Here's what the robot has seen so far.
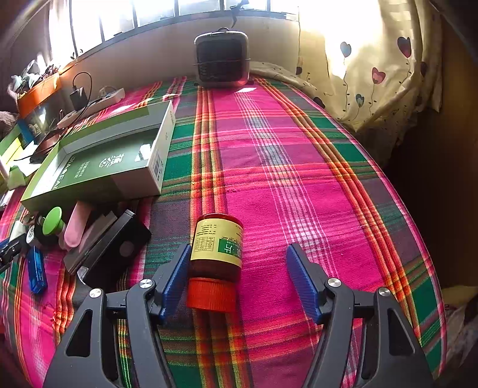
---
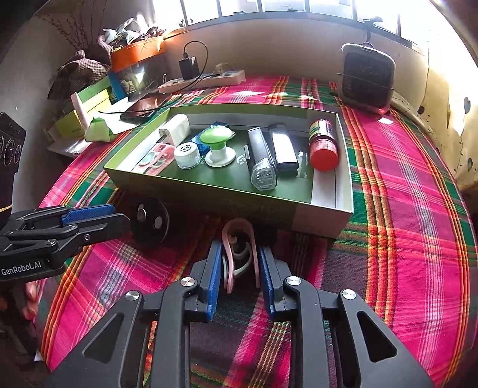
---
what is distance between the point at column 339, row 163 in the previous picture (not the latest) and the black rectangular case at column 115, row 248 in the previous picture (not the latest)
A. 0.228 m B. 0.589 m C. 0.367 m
A
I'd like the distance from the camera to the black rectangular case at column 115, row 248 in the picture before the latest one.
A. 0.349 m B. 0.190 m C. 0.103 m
C
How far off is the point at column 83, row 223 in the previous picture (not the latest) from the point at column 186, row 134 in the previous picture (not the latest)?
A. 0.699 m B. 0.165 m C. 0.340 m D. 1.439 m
B
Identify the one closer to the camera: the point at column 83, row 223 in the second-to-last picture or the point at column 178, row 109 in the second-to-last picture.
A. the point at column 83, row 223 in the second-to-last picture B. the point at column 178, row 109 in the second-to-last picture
A
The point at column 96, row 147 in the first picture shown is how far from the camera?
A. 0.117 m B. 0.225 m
B
